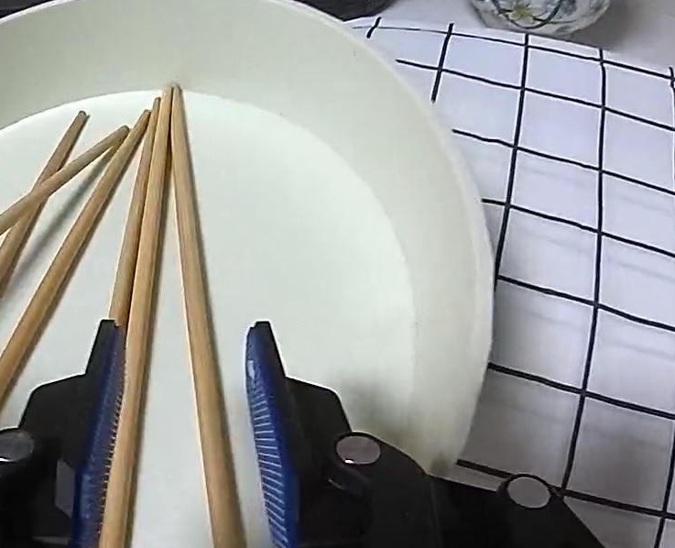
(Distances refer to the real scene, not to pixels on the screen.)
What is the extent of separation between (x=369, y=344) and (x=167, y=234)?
0.298 feet

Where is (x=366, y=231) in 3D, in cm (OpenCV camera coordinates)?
(1.1, -1.6, 21.5)

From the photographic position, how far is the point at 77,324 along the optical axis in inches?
7.57

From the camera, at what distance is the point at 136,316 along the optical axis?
0.189 meters

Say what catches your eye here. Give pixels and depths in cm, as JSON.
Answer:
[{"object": "large cream round basin", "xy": [364, 102], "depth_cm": 20.0}]

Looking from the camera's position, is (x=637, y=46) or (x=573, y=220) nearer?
(x=573, y=220)

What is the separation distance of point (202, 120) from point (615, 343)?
209 mm

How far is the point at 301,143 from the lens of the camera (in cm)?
23.9

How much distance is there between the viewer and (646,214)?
0.248 meters

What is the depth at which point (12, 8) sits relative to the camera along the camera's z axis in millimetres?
391

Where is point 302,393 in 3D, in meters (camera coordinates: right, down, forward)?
(-0.006, 0.021, 0.100)

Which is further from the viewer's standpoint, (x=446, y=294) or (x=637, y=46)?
(x=637, y=46)

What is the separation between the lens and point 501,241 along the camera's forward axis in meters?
0.241

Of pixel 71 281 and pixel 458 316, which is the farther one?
pixel 71 281

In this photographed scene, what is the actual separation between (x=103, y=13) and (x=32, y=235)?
4.43 inches

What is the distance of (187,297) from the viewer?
19.4 cm

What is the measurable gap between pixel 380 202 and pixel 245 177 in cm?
5.9

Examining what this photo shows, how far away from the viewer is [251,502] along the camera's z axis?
161 millimetres
